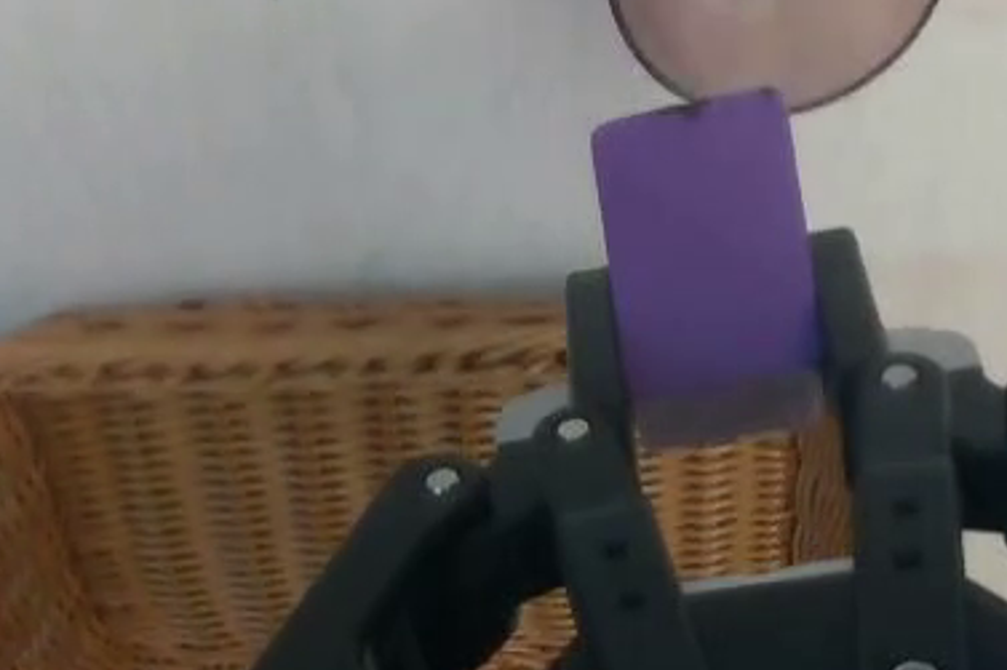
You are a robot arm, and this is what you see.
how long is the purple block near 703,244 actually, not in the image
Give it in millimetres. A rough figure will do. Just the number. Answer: 41
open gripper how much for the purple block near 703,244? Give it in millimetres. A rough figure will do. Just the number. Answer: 24
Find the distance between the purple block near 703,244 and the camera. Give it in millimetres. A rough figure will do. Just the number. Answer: 199
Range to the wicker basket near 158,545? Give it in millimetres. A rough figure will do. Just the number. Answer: 533
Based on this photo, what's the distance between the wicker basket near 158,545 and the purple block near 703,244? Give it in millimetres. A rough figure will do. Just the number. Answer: 362
